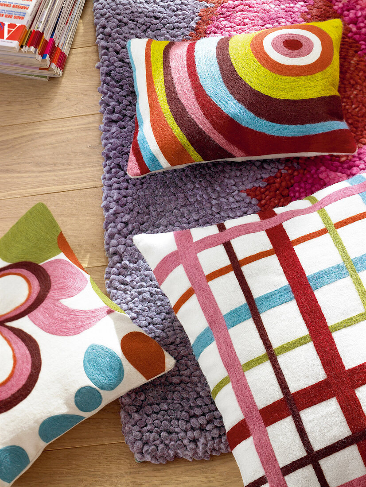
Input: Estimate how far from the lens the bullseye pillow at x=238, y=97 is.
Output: 1.230 metres.
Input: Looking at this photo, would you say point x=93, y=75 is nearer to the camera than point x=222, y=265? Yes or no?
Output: No.
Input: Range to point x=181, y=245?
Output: 1.149 metres.
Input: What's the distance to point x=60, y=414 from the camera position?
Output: 1.119 metres.
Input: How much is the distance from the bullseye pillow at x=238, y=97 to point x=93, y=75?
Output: 0.480 metres.
